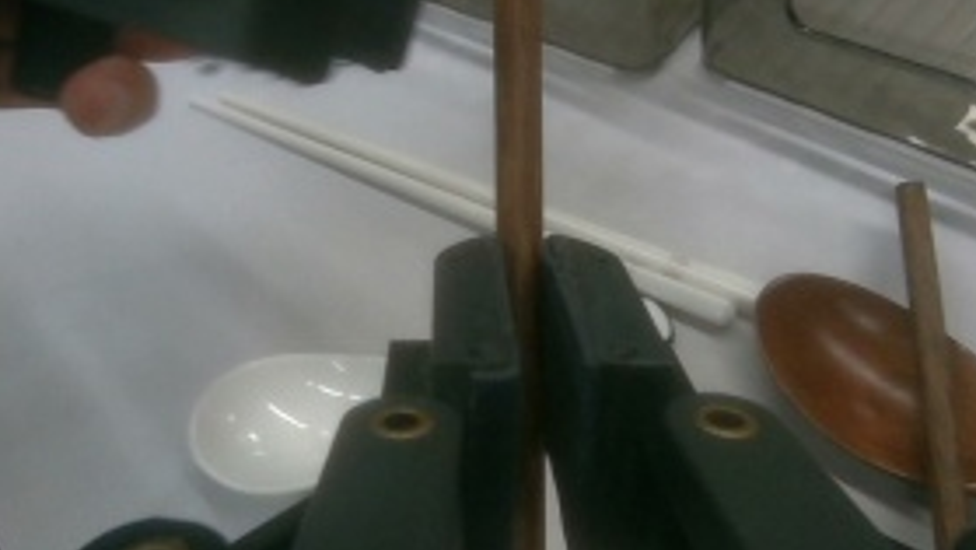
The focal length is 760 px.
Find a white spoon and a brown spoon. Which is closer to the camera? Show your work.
White spoon: pixel (271, 408), depth ~ 21.1 cm
Brown spoon: pixel (834, 327), depth ~ 18.5 cm
Depths: 18.5 < 21.1
Closer to the camera: brown spoon
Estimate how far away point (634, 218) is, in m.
0.244
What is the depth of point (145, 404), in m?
0.241
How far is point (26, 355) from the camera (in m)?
0.265
